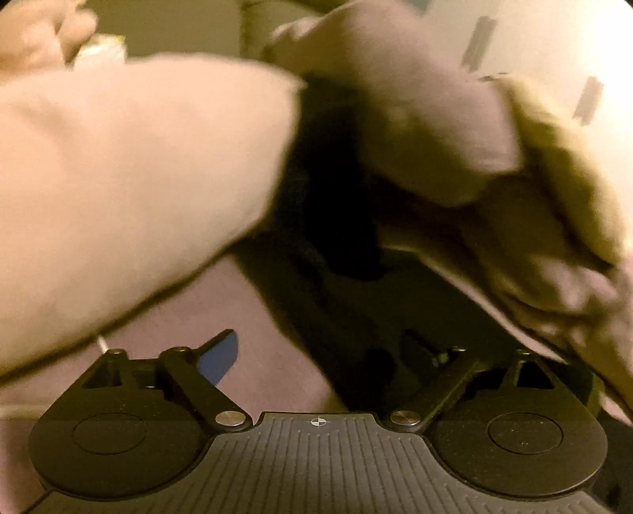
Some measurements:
[request] Can you tell how far pixel column 204, row 244 is from the camera? In metres, please.
[reply] 0.157 m
[request] Which is farther from the spot the photo was taken from, pixel column 180, row 302 or pixel column 155, row 337?
[reply] pixel column 180, row 302
[request] Depth reading at pixel column 176, row 139? In metres, please.
[reply] 0.118 m
[request] Quick check: how far is pixel column 528, row 233 from pixel column 204, row 244? In metres, please.
[reply] 0.301 m
[request] Estimate depth: pixel column 528, row 233. In metres, please.
[reply] 0.254 m
